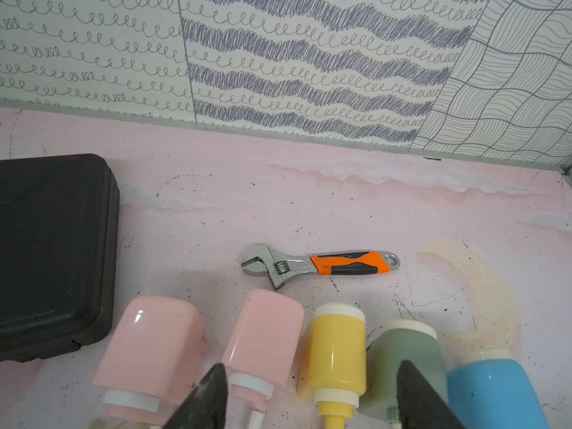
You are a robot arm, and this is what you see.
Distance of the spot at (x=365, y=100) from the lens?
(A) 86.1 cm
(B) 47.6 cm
B
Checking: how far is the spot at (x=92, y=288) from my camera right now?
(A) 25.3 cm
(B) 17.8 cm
A
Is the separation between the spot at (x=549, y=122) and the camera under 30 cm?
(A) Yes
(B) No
B
